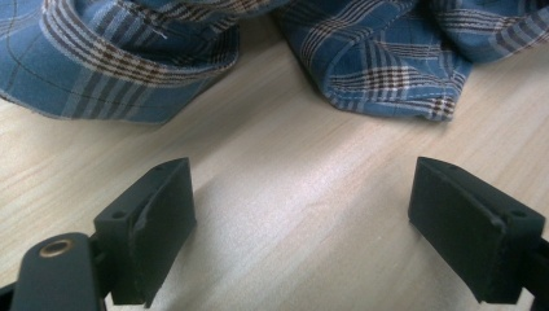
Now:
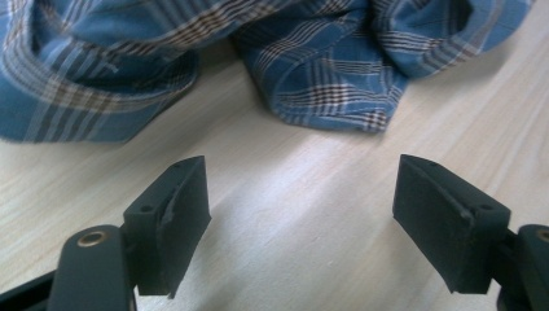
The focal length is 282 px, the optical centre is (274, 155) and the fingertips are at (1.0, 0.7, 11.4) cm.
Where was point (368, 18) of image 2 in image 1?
out of view
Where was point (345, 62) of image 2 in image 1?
[399, 45]
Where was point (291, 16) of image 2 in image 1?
out of view
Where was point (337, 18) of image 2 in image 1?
out of view
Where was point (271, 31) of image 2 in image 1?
[319, 9]
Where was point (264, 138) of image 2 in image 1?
[314, 124]
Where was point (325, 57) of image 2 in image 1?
[377, 39]
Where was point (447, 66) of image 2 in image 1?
[523, 49]
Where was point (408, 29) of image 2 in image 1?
[477, 6]
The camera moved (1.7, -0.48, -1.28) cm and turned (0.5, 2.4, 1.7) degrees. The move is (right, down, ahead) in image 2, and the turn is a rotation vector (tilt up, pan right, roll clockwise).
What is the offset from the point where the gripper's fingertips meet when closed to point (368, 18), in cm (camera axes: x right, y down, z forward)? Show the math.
Same point in image 1: out of view, so can't triangulate
Depth ≈ 16.5 cm
Right of the camera = (x - centre x) · depth / focal length = (368 - 274) · 16.5 / 282 = 5.5 cm
Down from the camera = (y - centre y) · depth / focal length = (18 - 155) · 16.5 / 282 = -8.0 cm
From the fingertips = (right, down, depth) - fingertips = (5.5, -8.0, 16.5) - (1.0, 0.7, 11.4) = (4.5, -8.7, 5.1) cm
If I closed now, would that point be between the fingertips? no
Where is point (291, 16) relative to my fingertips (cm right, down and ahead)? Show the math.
Same point in image 1: out of view, so can't triangulate
Depth ≈ 14.8 cm
Right of the camera = (x - centre x) · depth / focal length = (291 - 274) · 14.8 / 282 = 0.9 cm
Down from the camera = (y - centre y) · depth / focal length = (16 - 155) · 14.8 / 282 = -7.3 cm
From the fingertips = (right, down, depth) - fingertips = (0.9, -7.3, 14.8) - (1.0, 0.7, 11.4) = (-0.1, -8.0, 3.4) cm
If I closed now, would that point be between the fingertips? no
